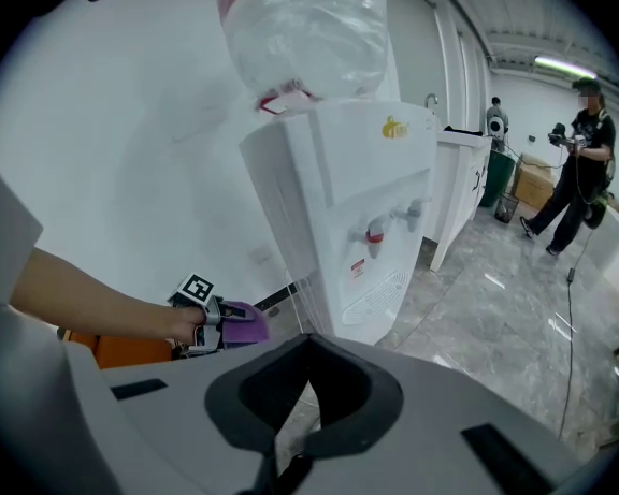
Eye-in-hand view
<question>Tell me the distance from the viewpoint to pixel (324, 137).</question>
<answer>133 mm</answer>
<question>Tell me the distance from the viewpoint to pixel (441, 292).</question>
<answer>752 mm</answer>
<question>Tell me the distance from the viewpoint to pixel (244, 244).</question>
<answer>691 mm</answer>
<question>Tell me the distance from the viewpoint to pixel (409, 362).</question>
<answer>61 mm</answer>
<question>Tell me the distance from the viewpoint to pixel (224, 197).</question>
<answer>559 mm</answer>
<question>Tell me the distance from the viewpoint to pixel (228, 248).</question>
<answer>662 mm</answer>
